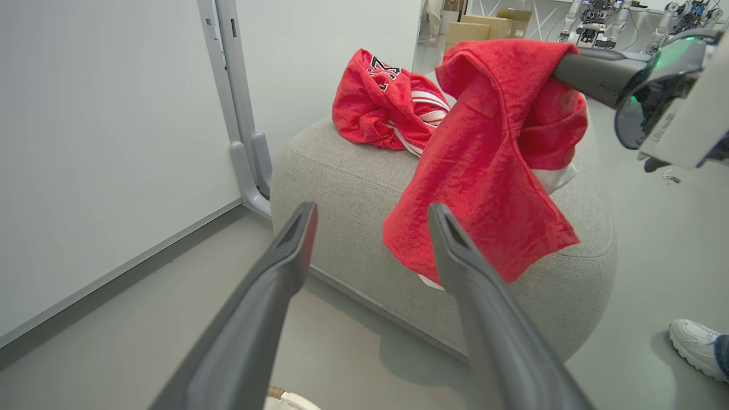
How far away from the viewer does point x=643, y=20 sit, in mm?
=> 1621 millimetres
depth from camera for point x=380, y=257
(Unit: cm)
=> 43.6 centimetres
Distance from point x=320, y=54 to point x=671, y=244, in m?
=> 1.264 metres
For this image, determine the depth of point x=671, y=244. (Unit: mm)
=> 837 millimetres
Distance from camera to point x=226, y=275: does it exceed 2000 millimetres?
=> no
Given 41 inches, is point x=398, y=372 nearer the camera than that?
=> yes
